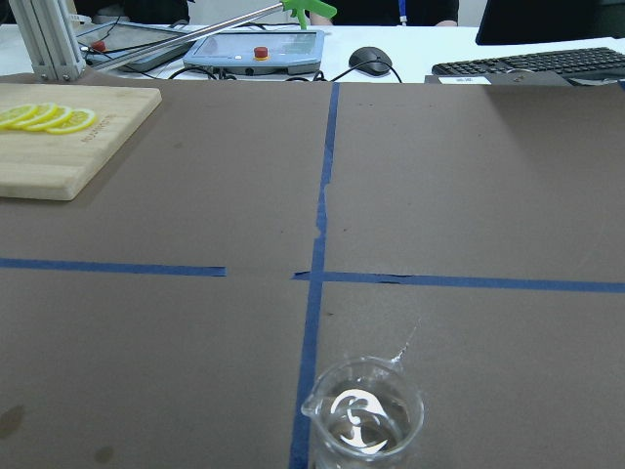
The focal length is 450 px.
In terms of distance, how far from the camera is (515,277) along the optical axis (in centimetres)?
34.6

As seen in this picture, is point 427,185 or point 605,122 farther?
point 605,122

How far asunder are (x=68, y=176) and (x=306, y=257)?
246mm

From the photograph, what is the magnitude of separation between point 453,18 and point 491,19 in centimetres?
96.8

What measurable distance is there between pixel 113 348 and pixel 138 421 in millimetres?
60

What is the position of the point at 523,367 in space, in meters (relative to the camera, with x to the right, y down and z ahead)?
(0.132, 0.085, 0.284)

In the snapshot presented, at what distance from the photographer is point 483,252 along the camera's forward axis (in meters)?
0.369

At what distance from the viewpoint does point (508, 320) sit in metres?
0.313

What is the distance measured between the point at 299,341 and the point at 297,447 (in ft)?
0.231

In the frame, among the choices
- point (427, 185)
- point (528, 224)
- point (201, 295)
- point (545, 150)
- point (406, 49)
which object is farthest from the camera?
point (406, 49)

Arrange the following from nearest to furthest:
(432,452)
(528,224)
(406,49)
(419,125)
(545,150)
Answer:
1. (432,452)
2. (528,224)
3. (545,150)
4. (419,125)
5. (406,49)

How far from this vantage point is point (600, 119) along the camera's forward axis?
1.838 feet

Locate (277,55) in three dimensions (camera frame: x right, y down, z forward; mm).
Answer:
(-77, -383, 973)

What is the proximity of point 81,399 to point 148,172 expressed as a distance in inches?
10.18

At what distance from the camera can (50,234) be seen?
0.390 meters

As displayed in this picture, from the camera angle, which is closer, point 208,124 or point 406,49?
point 208,124

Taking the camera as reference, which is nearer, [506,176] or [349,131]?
[506,176]

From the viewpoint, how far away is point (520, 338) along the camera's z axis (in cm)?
30.1

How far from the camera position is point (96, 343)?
0.982ft

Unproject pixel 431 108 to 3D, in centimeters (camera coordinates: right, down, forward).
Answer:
(15.2, -16.1, 58.6)

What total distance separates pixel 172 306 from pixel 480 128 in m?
0.414

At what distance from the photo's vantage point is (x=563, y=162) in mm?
480

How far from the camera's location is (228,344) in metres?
0.298
